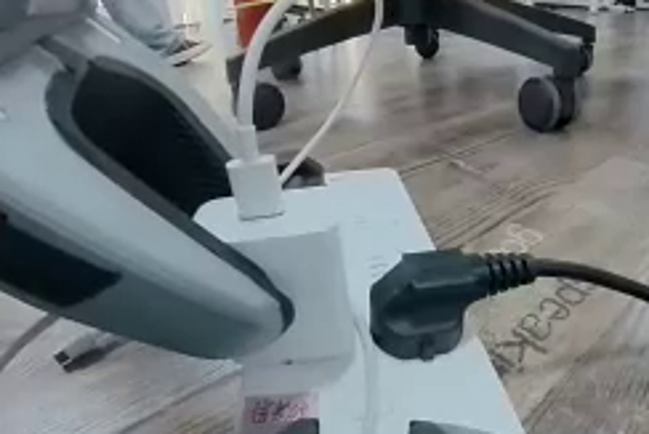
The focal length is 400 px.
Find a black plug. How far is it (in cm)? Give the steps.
Pixel: (421, 302)
Endpoints: (377, 345), (480, 257)
Apparent size = √((480 - 377)² + (345 - 257)²) = 135 px
Real size ≈ 4.7 cm
Distance from the camera = focal length × real size / apparent size = 400 × 4.7 / 135 = 13.9 cm
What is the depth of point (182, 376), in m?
0.170
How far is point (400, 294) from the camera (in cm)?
12.9
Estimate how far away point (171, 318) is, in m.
0.089
